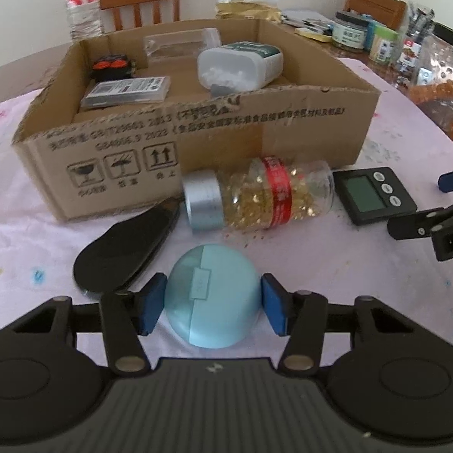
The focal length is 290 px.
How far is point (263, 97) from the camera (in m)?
0.154
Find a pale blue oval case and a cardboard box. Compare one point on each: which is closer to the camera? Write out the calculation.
Pale blue oval case: at (212, 298), depth ≈ 13.4 cm
Cardboard box: at (107, 161), depth ≈ 16.0 cm
Compare the depths: 13.4 < 16.0
Closer: pale blue oval case
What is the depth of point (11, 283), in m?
0.157
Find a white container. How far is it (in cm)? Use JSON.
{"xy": [244, 65], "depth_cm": 24.3}
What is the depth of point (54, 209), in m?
0.175
